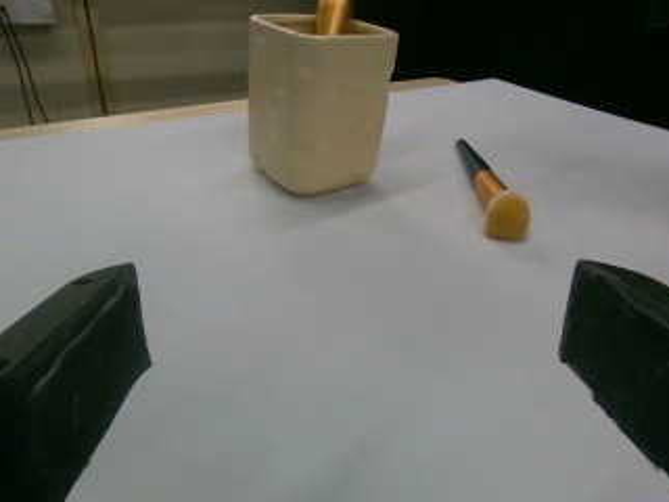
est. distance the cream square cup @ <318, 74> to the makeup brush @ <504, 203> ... 14.6 centimetres
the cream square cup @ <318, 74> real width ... 9.5 centimetres
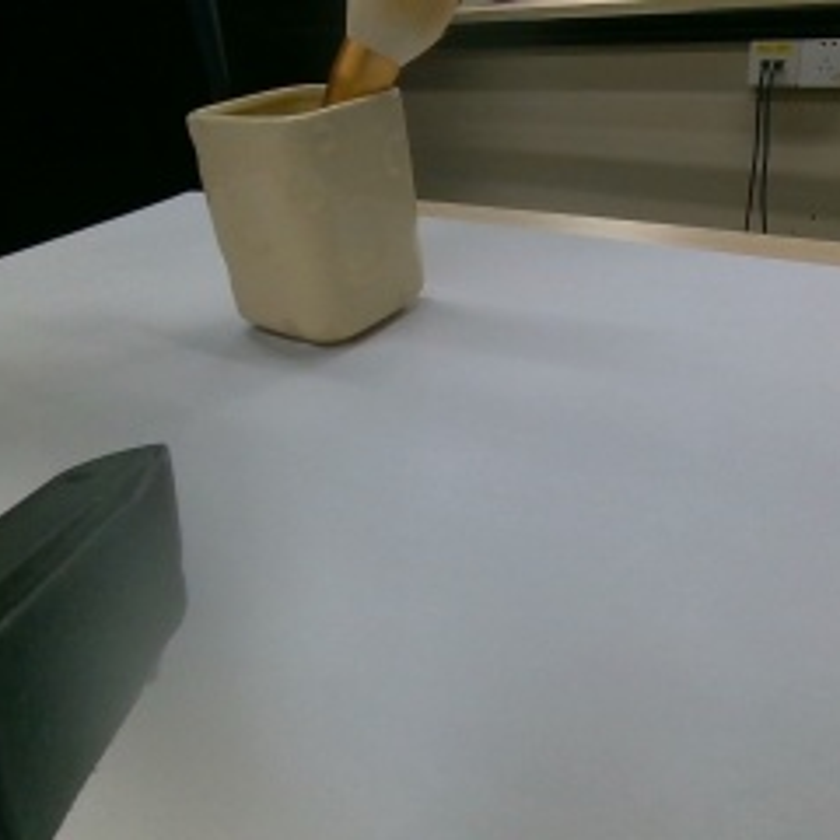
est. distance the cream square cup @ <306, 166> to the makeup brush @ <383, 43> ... 6.7 centimetres
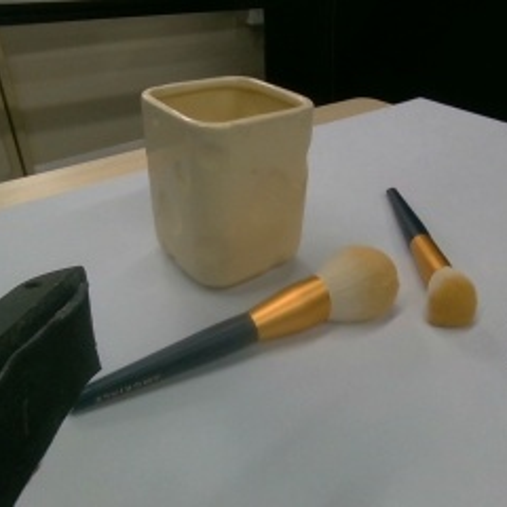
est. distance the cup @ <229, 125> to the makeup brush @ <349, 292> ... 11.1 centimetres
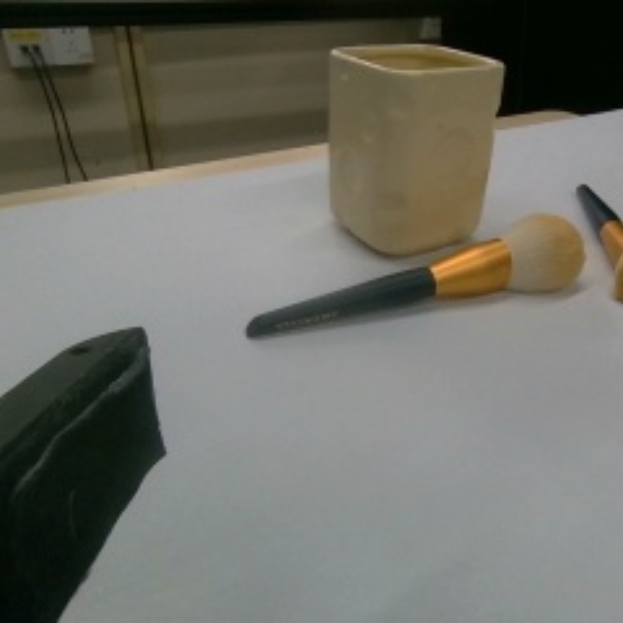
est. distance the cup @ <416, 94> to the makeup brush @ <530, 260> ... 10.6 centimetres
